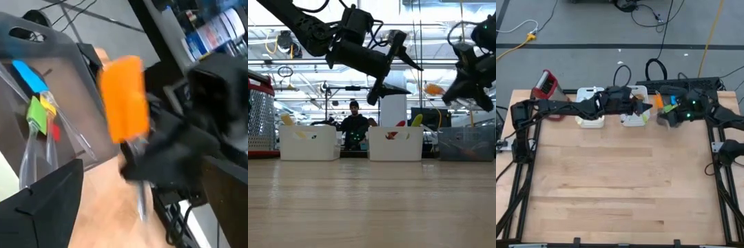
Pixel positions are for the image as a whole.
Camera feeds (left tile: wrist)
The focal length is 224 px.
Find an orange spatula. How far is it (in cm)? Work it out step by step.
Pixel: (125, 96)
Edges: (105, 110), (147, 103)
Size in the image = √((147 − 105)² + (110 − 103)²) = 43 px
True size ≈ 3.2 cm
Depth = focal length × true size / size in the image = 224 × 3.2 / 43 = 16.7 cm
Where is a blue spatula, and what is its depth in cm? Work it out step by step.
Pixel: (30, 74)
Edges: (14, 60), (90, 144)
Size in the image = √((90 − 14)² + (144 − 60)²) = 113 px
True size ≈ 16.2 cm
Depth = focal length × true size / size in the image = 224 × 16.2 / 113 = 32.1 cm
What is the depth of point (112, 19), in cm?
320.5
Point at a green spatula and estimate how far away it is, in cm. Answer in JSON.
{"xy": [38, 114], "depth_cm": 27.5}
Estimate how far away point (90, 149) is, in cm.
32.3
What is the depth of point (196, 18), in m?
0.872
